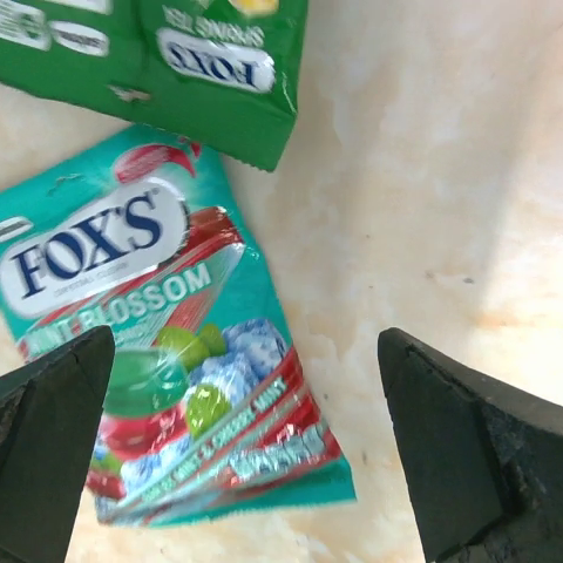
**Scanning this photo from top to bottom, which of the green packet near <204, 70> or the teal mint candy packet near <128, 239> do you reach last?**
The teal mint candy packet.

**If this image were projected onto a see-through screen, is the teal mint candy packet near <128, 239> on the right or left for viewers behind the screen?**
Right.

